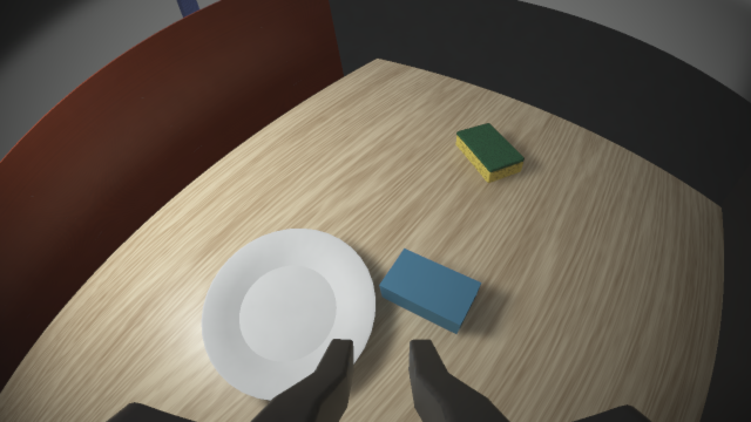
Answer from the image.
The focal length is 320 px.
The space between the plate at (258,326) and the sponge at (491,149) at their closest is 21.4 cm.
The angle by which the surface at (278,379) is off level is 21°.
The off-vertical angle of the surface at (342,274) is 69°.
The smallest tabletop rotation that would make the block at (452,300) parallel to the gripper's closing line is 32°.
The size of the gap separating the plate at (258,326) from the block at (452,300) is 0.7 cm.
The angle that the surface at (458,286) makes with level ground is 0°.
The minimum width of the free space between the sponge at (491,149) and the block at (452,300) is 16.7 cm.
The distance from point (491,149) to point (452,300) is 24.6 cm.
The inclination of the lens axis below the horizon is 50°.
